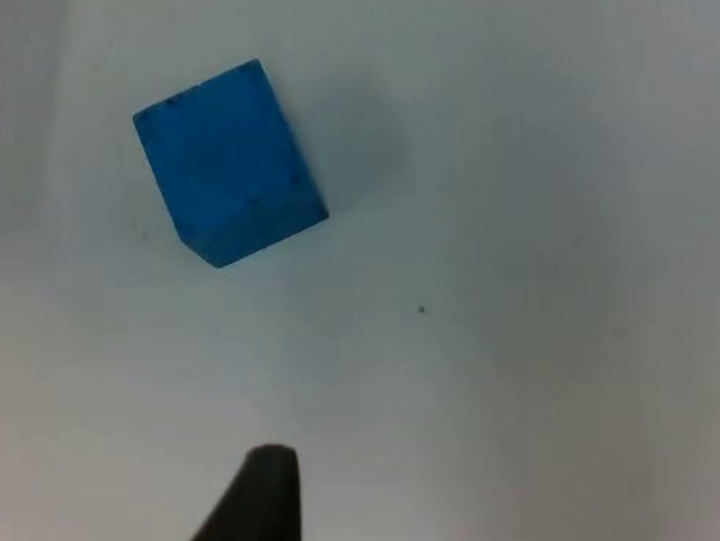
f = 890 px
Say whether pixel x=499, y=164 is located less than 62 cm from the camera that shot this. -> yes
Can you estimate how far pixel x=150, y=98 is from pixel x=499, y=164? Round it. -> 14 cm
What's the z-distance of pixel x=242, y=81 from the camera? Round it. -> 31 cm
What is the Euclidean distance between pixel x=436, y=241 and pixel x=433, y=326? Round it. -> 3 cm
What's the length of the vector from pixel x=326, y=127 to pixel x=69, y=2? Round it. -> 13 cm
